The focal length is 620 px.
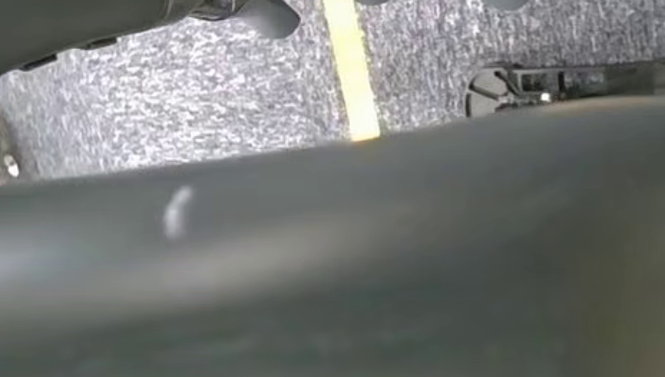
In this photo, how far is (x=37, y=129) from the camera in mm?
1167

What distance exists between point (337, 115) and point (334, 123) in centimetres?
1.4

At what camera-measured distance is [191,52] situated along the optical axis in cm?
82.4

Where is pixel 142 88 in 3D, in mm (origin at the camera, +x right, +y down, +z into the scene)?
(-279, -149, 923)

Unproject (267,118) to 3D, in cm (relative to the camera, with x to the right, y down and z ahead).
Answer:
(-8.3, -9.1, 80.1)

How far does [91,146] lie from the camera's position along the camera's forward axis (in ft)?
3.569

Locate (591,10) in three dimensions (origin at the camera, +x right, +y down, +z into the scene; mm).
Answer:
(221, -151, 510)

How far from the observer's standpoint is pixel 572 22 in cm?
52.6

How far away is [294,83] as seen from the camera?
2.449 ft

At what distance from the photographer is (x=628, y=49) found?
0.510m

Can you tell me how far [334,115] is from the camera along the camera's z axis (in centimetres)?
73.4

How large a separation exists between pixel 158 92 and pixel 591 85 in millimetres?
613

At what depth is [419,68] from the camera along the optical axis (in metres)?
0.647

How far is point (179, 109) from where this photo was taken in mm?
897
